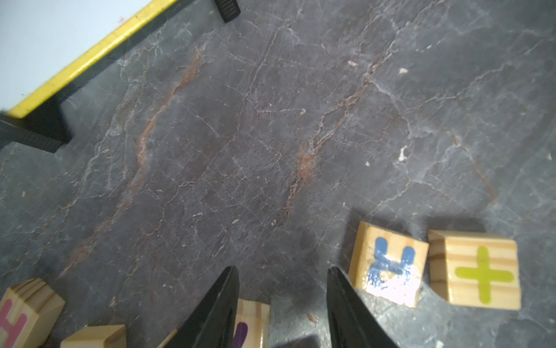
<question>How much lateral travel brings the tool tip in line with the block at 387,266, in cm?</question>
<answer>right 5.3</answer>
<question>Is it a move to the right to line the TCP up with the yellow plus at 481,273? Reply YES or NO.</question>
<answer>YES.</answer>
